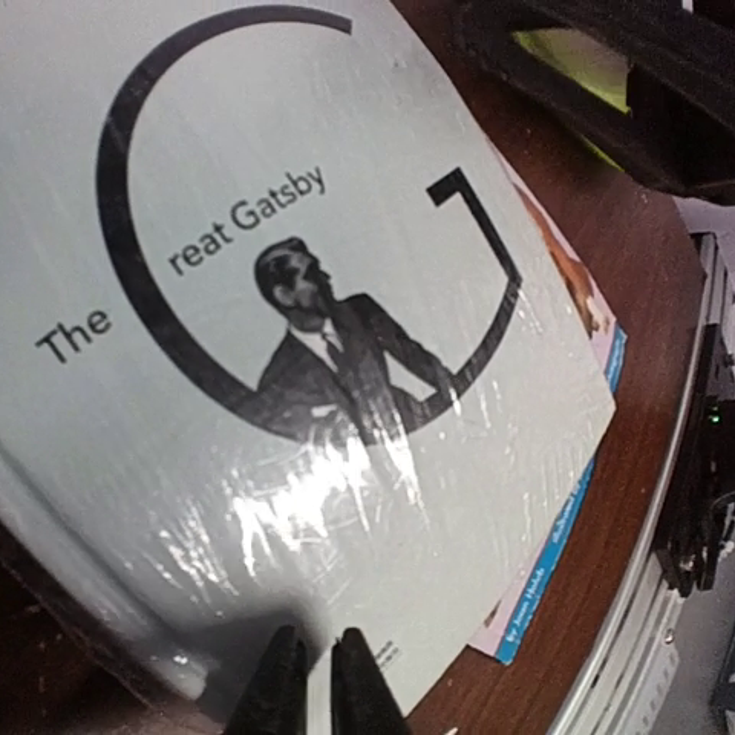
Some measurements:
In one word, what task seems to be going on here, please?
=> Grasping
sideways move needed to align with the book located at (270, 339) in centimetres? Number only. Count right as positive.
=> -0.9
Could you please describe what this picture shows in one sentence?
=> A dark gripper is positioned over a shiny, plastic-covered copy of The Great Gatsby, which lies on top of another book with a pink and blue cover on a brown wooden surface.
